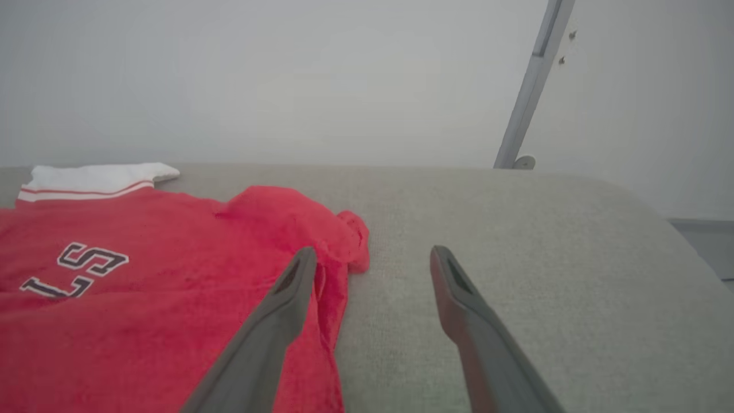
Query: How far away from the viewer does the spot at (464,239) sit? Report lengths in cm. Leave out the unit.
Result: 27.6
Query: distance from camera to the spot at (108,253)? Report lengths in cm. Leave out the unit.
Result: 24.4
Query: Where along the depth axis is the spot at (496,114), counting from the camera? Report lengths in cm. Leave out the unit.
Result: 49.4
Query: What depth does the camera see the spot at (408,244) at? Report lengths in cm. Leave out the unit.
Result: 26.9
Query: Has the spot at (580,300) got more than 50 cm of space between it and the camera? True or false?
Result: false
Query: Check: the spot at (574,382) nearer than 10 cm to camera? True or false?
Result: false
